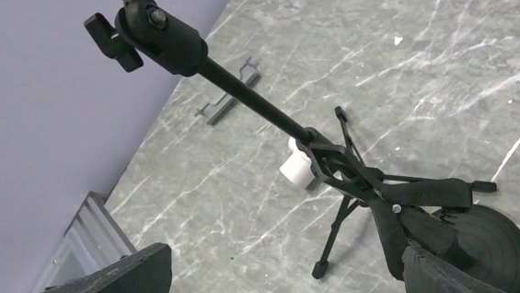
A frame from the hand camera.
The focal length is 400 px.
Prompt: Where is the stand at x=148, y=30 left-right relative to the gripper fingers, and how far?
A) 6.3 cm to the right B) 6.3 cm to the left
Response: B

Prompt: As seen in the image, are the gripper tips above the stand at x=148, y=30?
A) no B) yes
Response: A

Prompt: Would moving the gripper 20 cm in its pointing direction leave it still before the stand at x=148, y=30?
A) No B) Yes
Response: A

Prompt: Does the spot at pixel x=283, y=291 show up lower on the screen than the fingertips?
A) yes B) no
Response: A

